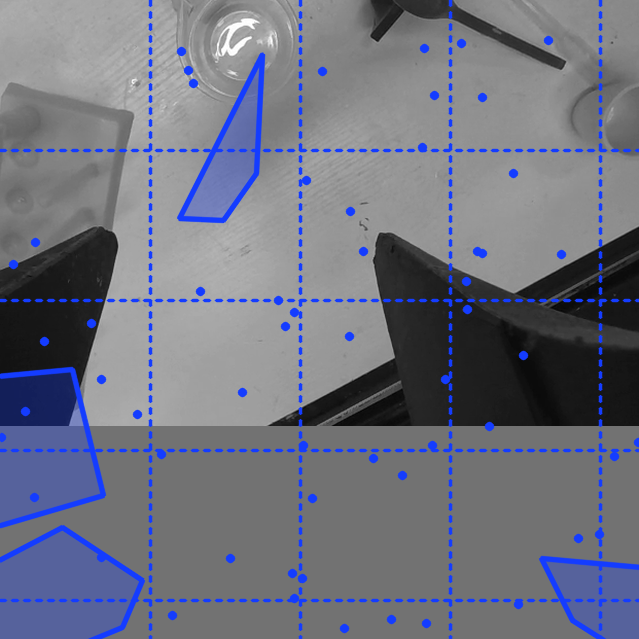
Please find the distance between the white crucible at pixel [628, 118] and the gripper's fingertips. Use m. 0.269 metres in a straight line.
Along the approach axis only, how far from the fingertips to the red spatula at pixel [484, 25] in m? About 0.139 metres.
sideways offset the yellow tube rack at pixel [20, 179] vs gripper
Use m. About 0.147 metres to the left, I think.
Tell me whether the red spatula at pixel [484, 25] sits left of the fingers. no
